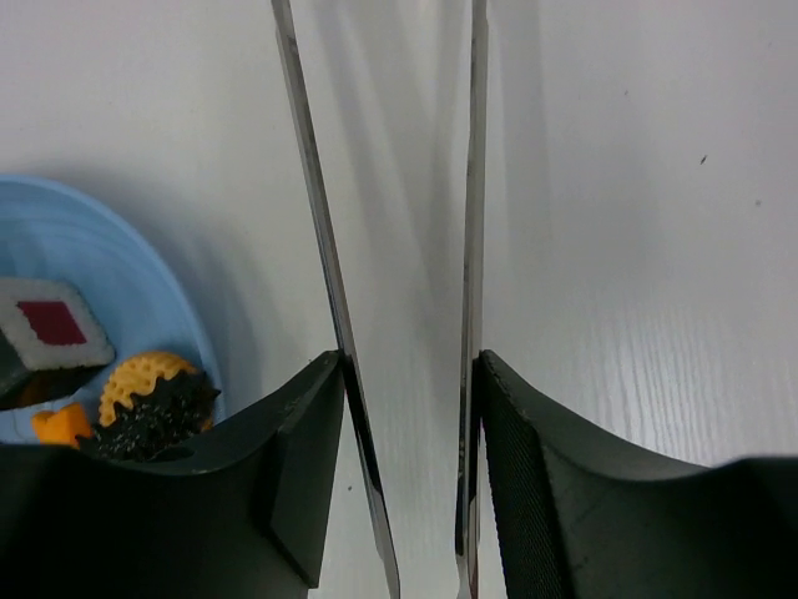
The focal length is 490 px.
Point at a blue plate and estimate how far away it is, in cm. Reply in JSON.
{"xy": [59, 236], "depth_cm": 20.6}
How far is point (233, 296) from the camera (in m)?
0.201
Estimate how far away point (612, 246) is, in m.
0.176
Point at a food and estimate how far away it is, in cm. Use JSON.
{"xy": [54, 343], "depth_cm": 17.9}
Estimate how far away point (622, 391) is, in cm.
17.5
